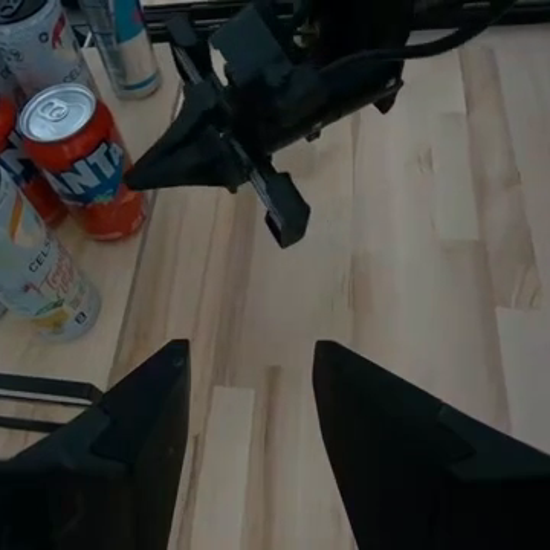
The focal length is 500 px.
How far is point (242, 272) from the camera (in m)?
0.560
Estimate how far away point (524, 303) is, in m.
0.491
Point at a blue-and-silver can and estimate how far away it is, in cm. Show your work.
Pixel: (118, 48)
Opposite edges: (100, 53), (147, 34)
Apparent size = √((147 − 100)² + (53 − 34)²) = 51 px
True size ≈ 4.8 cm
Depth = focal length × true size / apparent size = 500 × 4.8 / 51 = 47.1 cm
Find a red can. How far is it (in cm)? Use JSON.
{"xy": [66, 127], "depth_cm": 32.9}
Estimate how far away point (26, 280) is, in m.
0.307
